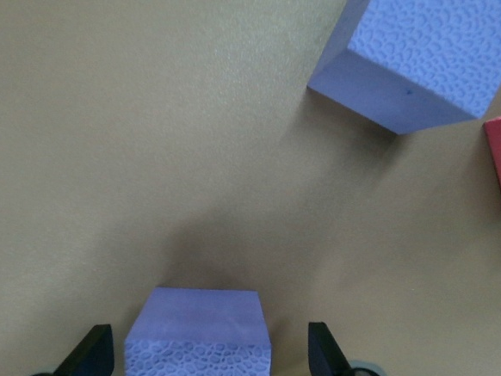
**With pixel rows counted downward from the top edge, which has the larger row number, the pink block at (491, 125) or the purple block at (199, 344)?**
the purple block

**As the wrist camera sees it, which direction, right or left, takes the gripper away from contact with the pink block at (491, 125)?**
left

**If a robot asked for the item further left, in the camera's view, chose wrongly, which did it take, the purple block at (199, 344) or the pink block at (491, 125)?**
the pink block

